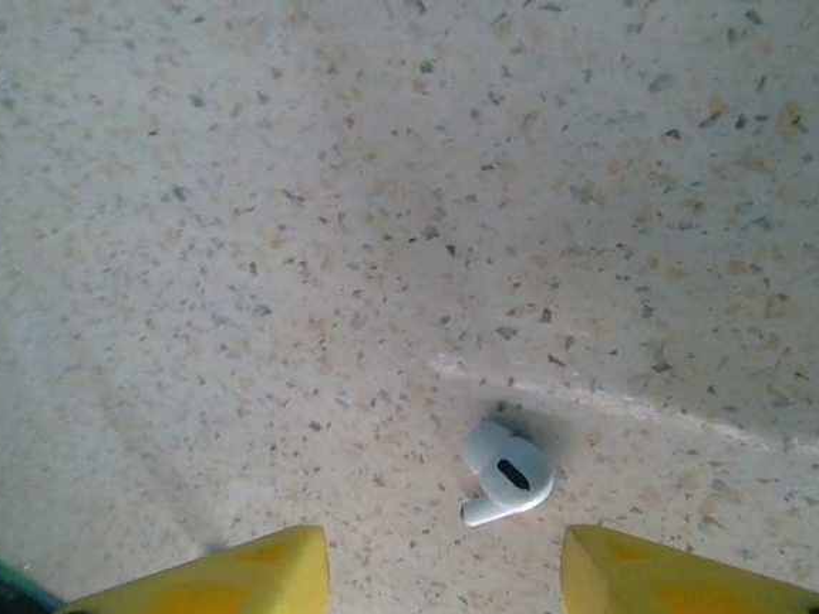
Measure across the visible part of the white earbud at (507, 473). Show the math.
Physical size: about 1.9 cm
Opposite edges: (472, 473), (551, 474)
Size in the image = sqrt((551 - 472)^2 + (474 - 473)^2) = 79 px
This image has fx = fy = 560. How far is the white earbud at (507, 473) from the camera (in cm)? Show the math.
Depth = focal length * physical size / size in the image = 560 * 1.9 / 79 = 13.5 cm
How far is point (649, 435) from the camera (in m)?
0.11
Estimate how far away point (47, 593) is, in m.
0.36
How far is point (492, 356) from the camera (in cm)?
12.4
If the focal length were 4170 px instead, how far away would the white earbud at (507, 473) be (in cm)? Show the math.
Depth = focal length * physical size / size in the image = 4170 * 1.9 / 79 = 100.3 cm
